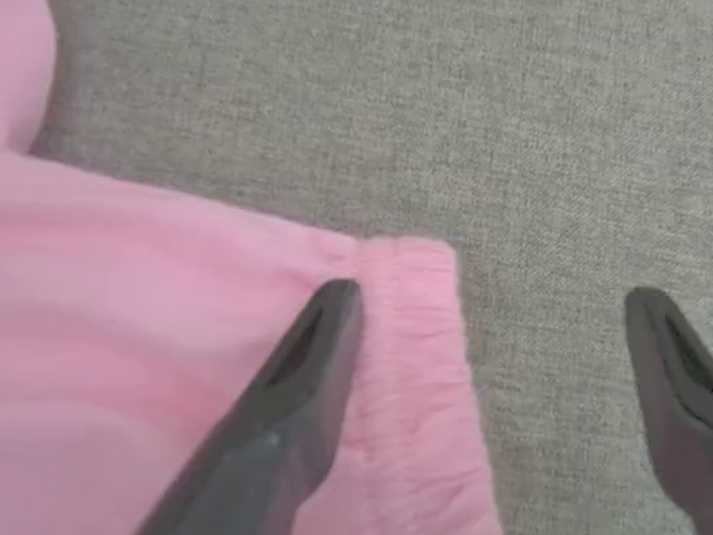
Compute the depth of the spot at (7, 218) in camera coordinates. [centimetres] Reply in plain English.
It's about 12.3 cm away.
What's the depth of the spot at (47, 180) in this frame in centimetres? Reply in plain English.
Its depth is about 12.6 cm.
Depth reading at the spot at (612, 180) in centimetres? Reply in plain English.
The camera is 14.5 cm from the spot at (612, 180).
